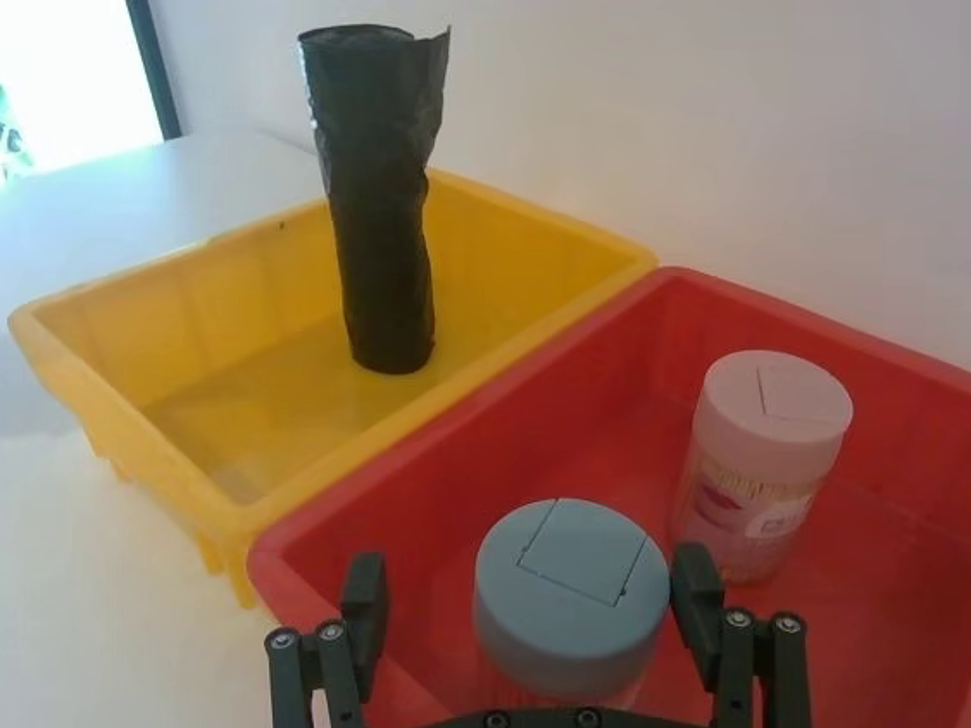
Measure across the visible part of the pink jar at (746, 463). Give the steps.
Physical span ≈ 4.6 cm
Endpoints: (690, 440), (816, 491)
Span in the image = √((816 − 690)² + (491 − 440)²) = 136 px
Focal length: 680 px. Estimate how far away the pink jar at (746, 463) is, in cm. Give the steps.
Depth = focal length × physical span / span in the image = 680 × 4.6 / 136 = 23.0 cm
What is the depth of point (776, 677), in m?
0.137
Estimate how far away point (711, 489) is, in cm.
24.3
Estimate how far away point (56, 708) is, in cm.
24.1
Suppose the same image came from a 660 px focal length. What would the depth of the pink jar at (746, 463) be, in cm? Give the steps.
Depth = focal length × physical span / span in the image = 660 × 4.6 / 136 = 22.3 cm
